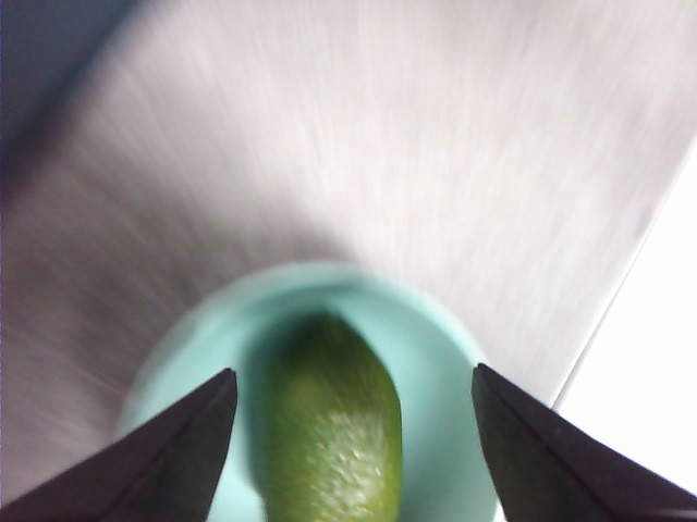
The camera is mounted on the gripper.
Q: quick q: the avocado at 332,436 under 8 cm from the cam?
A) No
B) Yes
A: A
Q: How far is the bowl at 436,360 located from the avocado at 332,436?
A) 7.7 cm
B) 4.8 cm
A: B
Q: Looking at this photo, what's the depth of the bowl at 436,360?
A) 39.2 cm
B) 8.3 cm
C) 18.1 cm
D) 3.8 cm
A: C
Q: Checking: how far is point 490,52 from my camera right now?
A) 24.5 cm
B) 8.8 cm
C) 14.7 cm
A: A
